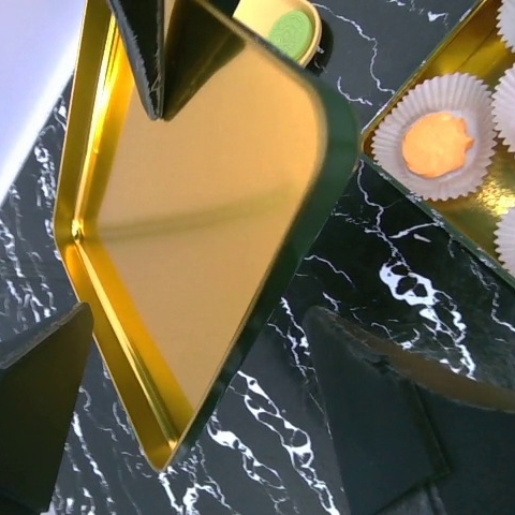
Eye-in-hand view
Figure out whether the box located at x=496, y=195 lies left or right of the hand.
right
How far in front of the tool tip does the box located at x=496, y=195 sit along the gripper's pointing direction, ignoring sideways offset (cm)? Number only.
11.6
